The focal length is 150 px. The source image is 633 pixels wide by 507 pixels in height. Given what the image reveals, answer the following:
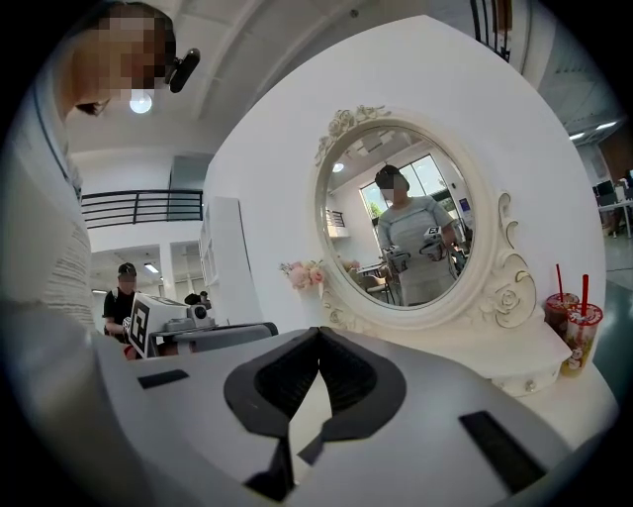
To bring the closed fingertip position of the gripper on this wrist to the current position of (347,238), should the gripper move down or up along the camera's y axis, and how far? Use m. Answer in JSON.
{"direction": "up", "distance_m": 0.110}

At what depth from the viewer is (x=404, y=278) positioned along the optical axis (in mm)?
404

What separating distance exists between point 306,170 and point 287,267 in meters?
0.427

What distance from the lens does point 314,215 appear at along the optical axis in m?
0.546

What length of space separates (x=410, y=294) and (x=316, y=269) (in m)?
0.294

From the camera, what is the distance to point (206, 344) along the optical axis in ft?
0.336

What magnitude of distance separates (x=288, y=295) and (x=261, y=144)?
1.022 m

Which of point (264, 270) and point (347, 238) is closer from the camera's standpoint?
point (347, 238)

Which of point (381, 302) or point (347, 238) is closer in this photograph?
point (381, 302)

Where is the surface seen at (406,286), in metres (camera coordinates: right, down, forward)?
(0.258, 0.096, 0.399)

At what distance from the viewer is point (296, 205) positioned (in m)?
0.671

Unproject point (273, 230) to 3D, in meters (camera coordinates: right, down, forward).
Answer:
(-0.257, -0.136, 0.823)

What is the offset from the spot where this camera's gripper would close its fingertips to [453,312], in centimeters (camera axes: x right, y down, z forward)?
(33.6, 8.9, 17.1)

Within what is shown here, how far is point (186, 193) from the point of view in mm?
2783

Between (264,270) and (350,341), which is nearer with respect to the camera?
(350,341)

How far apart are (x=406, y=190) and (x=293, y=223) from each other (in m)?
0.495

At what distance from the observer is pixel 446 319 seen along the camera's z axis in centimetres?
28.9

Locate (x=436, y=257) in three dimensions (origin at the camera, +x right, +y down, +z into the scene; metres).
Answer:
(0.315, 0.010, 0.339)

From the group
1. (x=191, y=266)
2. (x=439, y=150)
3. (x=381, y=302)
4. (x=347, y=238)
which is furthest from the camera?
(x=191, y=266)

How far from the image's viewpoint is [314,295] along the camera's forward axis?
483 millimetres

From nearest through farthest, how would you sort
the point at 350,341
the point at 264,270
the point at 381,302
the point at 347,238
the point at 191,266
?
the point at 350,341
the point at 381,302
the point at 347,238
the point at 264,270
the point at 191,266

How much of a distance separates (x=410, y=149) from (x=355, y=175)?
19.8cm

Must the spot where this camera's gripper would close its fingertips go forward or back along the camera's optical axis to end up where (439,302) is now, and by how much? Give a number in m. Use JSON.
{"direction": "forward", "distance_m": 0.207}

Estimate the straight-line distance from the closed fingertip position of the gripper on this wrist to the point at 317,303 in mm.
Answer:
392

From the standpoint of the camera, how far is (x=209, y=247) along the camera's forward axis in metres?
1.114

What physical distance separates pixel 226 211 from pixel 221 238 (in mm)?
244

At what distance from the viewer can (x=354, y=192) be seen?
49.0cm
